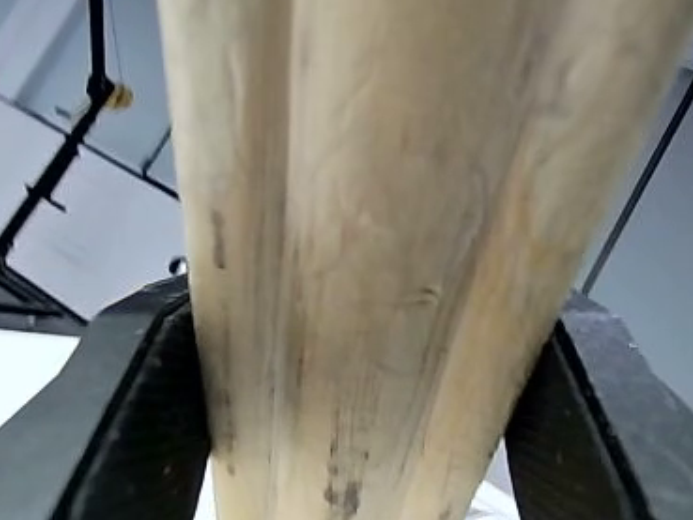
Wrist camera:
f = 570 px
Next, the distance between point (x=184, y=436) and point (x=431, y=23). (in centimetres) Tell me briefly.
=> Point (x=184, y=436) and point (x=431, y=23) are 5.9 centimetres apart.
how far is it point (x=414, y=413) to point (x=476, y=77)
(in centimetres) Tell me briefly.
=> The direct distance between point (x=414, y=413) and point (x=476, y=77) works out to 4.2 centimetres.
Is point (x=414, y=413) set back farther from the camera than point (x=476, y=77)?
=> Yes
